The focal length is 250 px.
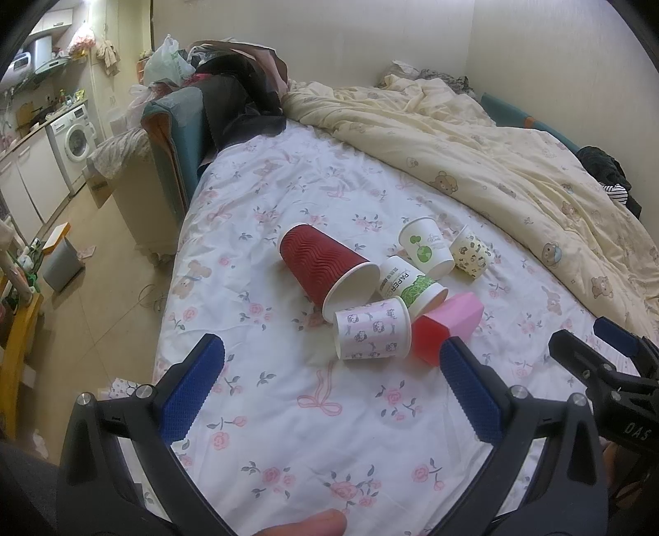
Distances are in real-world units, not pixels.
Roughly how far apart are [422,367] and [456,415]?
74 mm

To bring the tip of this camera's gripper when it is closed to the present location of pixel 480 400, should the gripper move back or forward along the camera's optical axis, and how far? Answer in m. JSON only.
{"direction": "back", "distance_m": 0.063}

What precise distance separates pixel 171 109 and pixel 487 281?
0.64 metres

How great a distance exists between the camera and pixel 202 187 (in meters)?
0.46

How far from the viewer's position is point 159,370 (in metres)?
0.22

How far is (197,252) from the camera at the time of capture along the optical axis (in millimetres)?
343

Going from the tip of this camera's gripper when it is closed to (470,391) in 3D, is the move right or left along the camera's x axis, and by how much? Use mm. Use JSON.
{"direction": "right", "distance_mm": 52}

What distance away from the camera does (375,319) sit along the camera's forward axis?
24.3cm

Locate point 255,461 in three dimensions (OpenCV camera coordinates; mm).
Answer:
(-71, 184, 177)

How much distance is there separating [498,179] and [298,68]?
124.6 cm

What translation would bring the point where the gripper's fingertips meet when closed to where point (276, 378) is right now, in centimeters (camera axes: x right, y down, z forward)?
(-5.9, 8.7, 11.8)

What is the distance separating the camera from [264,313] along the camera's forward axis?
0.30 meters

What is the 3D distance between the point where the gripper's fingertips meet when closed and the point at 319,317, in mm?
180

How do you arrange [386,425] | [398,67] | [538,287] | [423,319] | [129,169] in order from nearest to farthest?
[386,425]
[423,319]
[538,287]
[129,169]
[398,67]

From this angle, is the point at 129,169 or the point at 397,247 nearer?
the point at 397,247

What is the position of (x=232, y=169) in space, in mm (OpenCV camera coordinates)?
(-215, -207, 497)

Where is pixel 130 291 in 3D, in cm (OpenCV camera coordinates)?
(-85.7, 11.4, 83.0)

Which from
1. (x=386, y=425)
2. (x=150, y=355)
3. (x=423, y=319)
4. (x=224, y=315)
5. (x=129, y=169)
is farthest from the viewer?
(x=150, y=355)

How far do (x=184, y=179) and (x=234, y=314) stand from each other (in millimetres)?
333

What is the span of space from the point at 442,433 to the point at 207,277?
13.61 inches

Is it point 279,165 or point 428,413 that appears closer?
point 428,413

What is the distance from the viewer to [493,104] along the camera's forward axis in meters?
1.05

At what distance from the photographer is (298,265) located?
304 mm

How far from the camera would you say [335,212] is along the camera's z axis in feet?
1.50

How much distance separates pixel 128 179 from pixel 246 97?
0.56 meters

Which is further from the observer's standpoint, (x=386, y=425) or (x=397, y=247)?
(x=397, y=247)

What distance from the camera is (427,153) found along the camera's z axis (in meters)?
0.53
